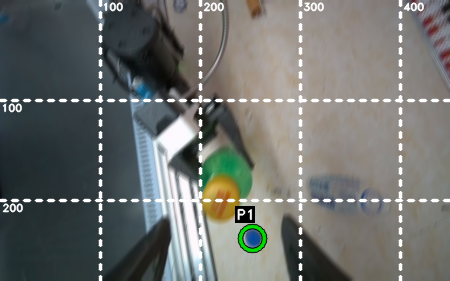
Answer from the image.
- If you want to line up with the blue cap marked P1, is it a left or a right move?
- right
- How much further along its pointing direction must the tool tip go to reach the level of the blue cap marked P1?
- approximately 15.5 cm
